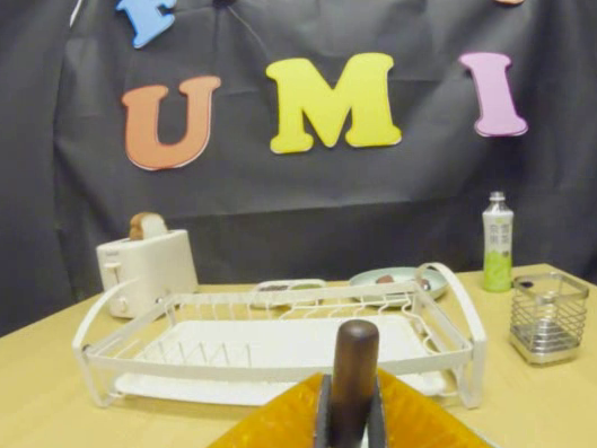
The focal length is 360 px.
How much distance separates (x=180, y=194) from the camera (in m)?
0.947

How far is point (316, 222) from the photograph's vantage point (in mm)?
929

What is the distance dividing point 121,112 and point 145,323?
2.587 ft

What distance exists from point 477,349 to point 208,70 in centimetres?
98.5

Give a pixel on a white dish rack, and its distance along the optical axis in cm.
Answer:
(280,348), 44.5 cm

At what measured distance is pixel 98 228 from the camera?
3.154 feet

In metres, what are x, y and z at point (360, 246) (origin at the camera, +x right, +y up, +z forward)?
(0.158, -0.066, 0.924)

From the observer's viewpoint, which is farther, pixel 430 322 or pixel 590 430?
pixel 430 322

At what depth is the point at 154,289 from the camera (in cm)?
63.0

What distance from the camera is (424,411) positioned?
9.9 centimetres

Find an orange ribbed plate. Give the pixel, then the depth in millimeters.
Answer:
[274,432], 94 millimeters

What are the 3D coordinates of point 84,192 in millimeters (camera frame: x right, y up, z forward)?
(-651, 111, 951)

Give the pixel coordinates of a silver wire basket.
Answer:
[549, 317]

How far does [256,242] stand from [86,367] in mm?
668

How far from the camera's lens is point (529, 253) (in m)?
0.878

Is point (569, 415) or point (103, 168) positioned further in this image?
point (103, 168)

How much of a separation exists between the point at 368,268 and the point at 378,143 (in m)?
0.371

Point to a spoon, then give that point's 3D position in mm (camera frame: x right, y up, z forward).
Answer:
[350, 404], at (15, -69, 107)

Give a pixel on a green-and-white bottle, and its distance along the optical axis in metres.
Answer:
[498, 244], 0.607 metres

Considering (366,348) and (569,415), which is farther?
(569,415)

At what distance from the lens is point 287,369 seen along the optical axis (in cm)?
28.4

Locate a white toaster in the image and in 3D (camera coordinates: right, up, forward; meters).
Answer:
(146,269), at (-0.280, -0.091, 0.618)

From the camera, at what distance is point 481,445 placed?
0.074m
